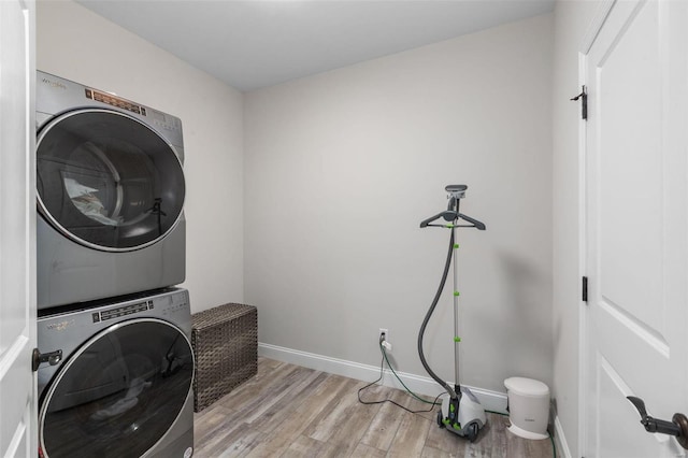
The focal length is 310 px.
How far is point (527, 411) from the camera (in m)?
1.85
